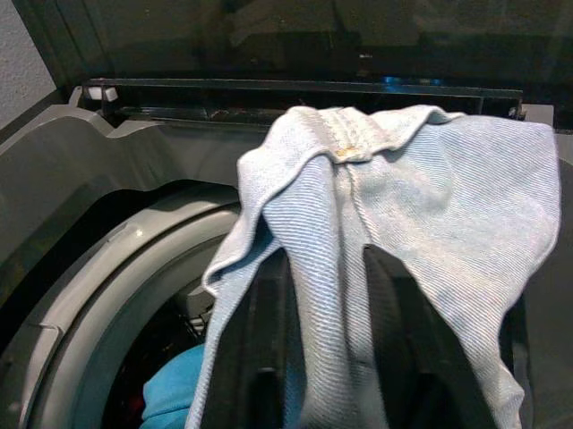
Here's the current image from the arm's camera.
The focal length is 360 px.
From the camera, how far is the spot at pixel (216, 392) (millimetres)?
65 millimetres.
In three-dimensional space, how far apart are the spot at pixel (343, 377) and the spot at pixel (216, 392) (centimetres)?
3.8 centimetres.
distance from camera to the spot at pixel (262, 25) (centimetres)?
24.8 centimetres.
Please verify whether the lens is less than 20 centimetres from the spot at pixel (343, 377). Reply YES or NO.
YES.
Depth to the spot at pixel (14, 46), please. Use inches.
12.0 inches.
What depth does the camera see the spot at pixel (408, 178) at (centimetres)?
13.6 centimetres.
